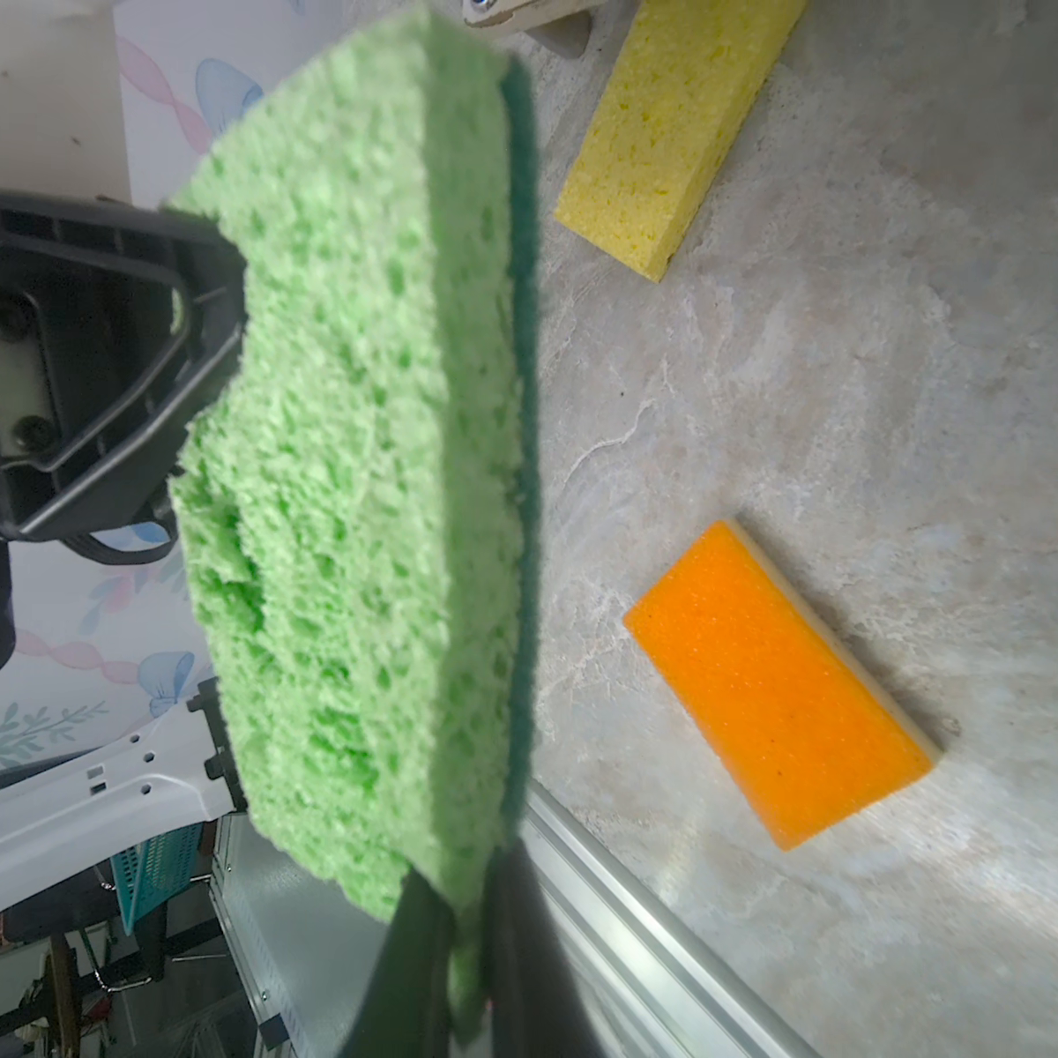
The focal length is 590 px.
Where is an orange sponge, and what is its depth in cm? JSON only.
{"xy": [819, 747], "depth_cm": 23.6}
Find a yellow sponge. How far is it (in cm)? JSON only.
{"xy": [702, 49], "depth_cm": 26.6}
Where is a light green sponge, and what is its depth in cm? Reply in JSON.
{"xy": [343, 494], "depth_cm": 7.7}
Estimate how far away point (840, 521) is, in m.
0.245
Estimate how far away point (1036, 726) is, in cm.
20.2
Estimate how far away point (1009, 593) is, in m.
0.206
